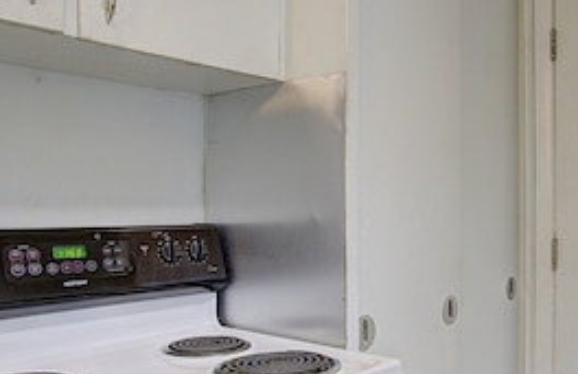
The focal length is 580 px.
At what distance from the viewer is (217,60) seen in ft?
4.39

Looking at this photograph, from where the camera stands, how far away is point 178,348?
1.34 metres

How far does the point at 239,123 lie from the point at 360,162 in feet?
1.23

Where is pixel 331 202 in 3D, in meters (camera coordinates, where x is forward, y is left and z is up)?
(1.34, -0.11, -0.04)

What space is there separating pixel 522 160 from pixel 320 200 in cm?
101

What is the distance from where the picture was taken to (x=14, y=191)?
1.38 meters

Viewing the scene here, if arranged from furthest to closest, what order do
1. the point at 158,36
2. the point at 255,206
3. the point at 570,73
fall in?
the point at 570,73 → the point at 255,206 → the point at 158,36

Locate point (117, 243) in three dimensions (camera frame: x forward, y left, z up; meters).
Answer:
(1.43, 0.37, -0.13)

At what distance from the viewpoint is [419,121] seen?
1.54 m

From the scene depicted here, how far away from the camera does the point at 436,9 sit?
161 centimetres

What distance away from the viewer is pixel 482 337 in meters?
1.82

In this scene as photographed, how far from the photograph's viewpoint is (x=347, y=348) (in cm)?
130

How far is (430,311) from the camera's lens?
1548mm

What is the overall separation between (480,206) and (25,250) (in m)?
1.27

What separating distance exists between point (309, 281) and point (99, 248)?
464mm

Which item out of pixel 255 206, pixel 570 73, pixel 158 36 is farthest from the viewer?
pixel 570 73

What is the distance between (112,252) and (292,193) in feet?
1.37

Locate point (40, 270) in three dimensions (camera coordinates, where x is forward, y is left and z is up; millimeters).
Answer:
(1316, 482, -172)

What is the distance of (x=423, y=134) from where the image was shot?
5.10 feet

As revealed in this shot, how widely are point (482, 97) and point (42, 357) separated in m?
1.42

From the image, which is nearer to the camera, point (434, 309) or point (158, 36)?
point (158, 36)

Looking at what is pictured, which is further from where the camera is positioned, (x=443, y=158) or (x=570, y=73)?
(x=570, y=73)

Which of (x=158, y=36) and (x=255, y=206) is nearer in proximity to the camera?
(x=158, y=36)
